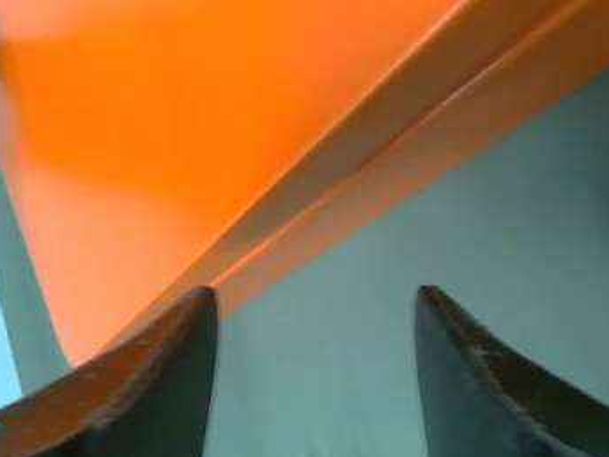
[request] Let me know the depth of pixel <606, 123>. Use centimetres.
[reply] Roughly 14.4 centimetres from the viewpoint.
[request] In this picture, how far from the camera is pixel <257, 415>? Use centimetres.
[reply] Close to 30.1 centimetres.
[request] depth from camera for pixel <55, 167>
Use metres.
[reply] About 0.237 metres from the camera.
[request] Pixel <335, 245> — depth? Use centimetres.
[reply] It's roughly 23.0 centimetres from the lens.
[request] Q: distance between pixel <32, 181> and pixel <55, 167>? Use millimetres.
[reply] Around 30 millimetres.
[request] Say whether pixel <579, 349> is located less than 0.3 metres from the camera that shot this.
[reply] Yes.
